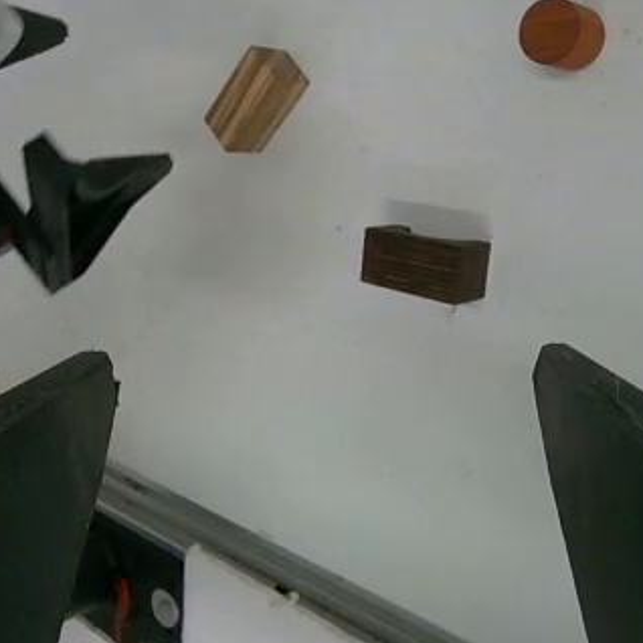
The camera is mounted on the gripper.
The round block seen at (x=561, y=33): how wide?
1.0 inches
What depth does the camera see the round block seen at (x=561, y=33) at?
13.4 inches
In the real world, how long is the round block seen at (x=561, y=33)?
1.5 inches
